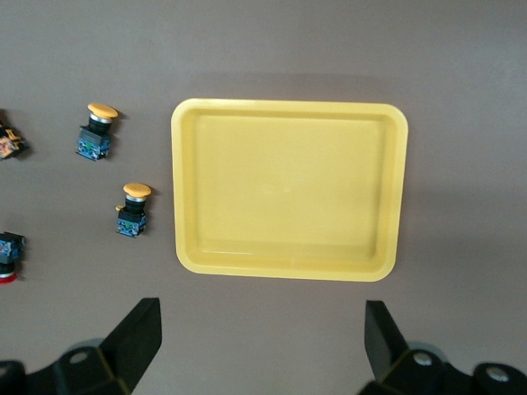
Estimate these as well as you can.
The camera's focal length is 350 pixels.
Q1. The yellow tray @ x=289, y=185 — how far ahead of the fingertips along the approach axis? A rough figure will do.
A1. 372 mm.

Q2. Tool tip moves 440 mm along its heading. Still short of the yellow button @ x=102, y=111 afterwards?
A2. No.

Q3. Is my end effector aligned on the yellow tray inside 30 mm?
A3. Yes.

Q4. to reach the yellow button @ x=102, y=111 do the jaws go right?
A4. No.

